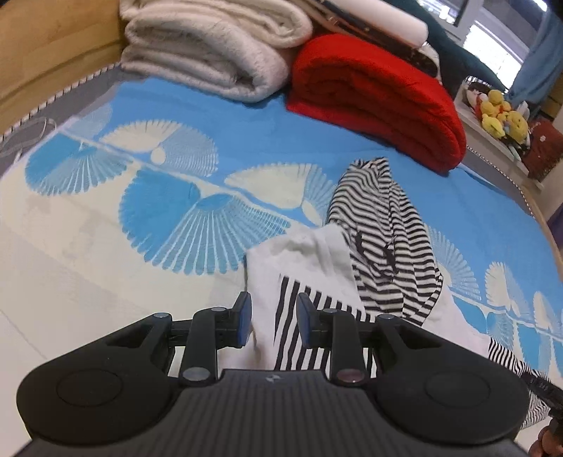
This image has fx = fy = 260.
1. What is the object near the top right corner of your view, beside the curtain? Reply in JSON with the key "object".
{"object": "yellow plush toy"}
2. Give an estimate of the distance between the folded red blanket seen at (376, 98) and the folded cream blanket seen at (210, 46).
The distance is about 45.6 centimetres.
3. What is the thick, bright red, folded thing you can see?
a folded blanket
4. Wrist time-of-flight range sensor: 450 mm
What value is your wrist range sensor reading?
450 mm
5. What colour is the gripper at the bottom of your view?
The gripper is black.
